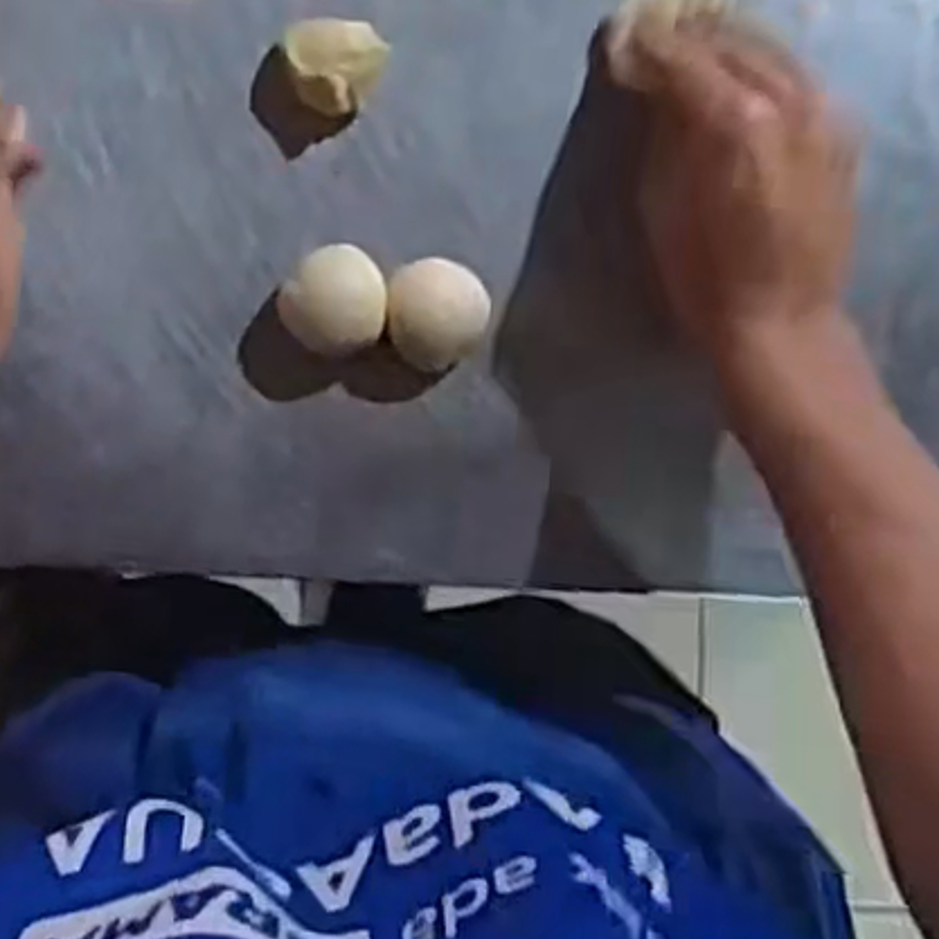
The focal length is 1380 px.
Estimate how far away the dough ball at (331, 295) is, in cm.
55.9
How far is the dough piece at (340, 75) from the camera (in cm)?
56.2
